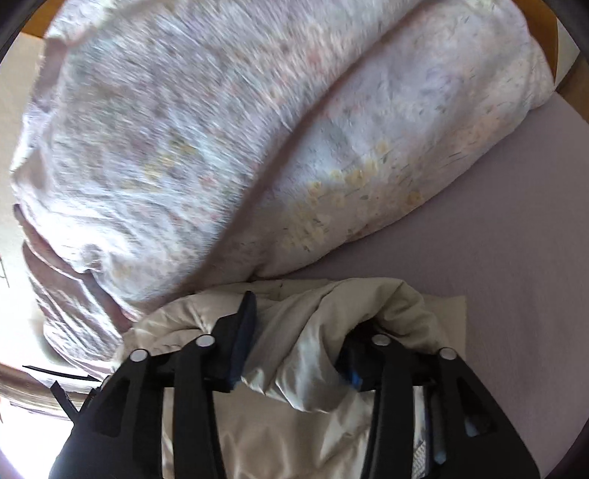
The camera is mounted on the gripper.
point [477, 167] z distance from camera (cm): 13.9
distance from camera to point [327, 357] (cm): 7.5
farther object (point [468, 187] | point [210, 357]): point [468, 187]
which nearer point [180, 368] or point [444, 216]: point [180, 368]
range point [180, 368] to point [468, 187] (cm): 21.5
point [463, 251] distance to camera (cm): 14.4
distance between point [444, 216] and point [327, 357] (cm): 14.6
